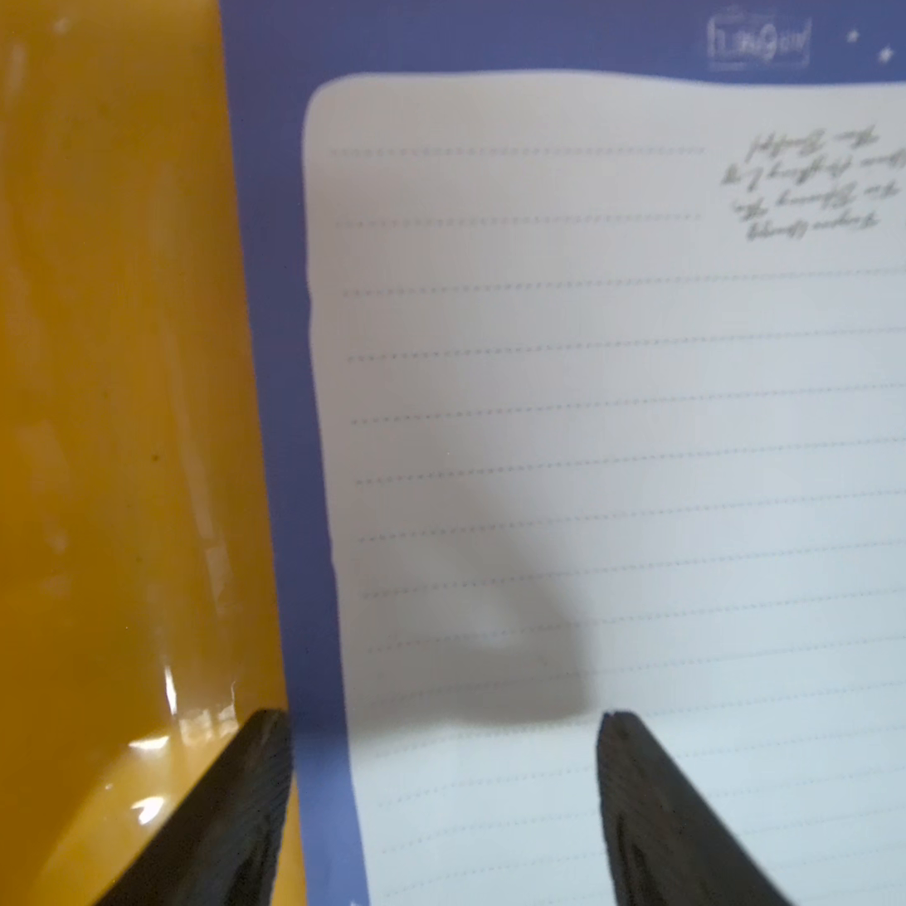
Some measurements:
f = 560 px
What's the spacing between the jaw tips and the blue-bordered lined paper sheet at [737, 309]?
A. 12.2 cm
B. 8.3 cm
B. 8.3 cm
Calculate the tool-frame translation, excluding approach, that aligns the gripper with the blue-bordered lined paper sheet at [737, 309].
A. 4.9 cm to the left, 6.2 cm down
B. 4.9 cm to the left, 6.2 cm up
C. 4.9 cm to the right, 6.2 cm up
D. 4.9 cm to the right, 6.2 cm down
C. 4.9 cm to the right, 6.2 cm up
